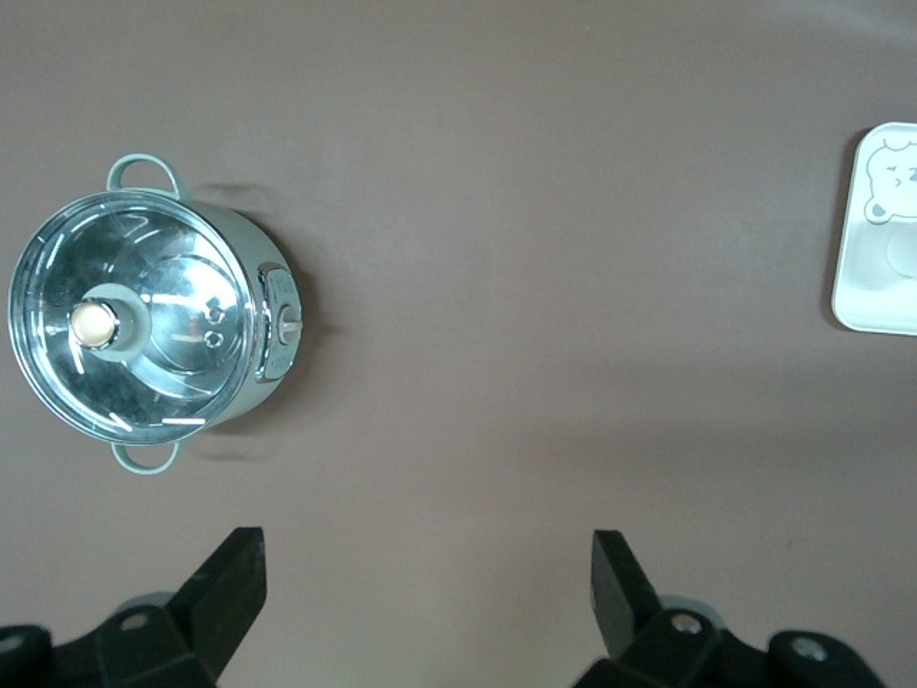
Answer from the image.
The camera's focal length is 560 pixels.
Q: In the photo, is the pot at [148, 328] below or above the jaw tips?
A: above
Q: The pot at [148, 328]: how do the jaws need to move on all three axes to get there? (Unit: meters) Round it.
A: 0.27 metres left, 0.05 metres up, 0.33 metres forward
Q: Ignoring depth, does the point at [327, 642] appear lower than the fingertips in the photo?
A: yes
